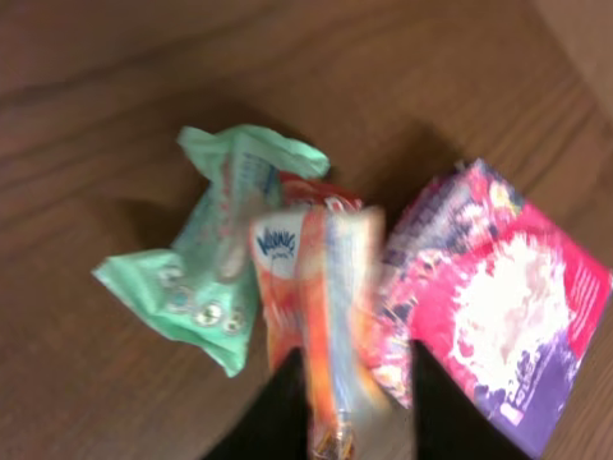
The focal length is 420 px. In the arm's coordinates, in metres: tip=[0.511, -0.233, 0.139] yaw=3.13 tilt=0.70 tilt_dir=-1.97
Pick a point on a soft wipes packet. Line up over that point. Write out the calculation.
Soft wipes packet: pixel (185, 285)
Where the gripper would land: (264, 340)
Gap right in the image ≈ -0.042 m
Gap up in the image ≈ 0.028 m
Image right, in the arm's axes = (cos(yaw), sin(yaw)) = (cos(3.13), sin(3.13)) = (-1.000, 0.012)
Image up, in the arm's axes = (-sin(yaw), cos(yaw)) = (-0.012, -1.000)
Move = gap right × image right + gap up × image up = -0.042 × (-1.000, 0.012) + 0.028 × (-0.012, -1.000) = (0.042, -0.029) m
Target = tip + move = (0.511, -0.233) + (0.042, -0.029) = (0.553, -0.262) m
Length of the move = √(0.042² + (-0.029)²) = 0.051 m
Lined up before moving (within 0.02 m)? 0.051 ≥ 0.02, so no
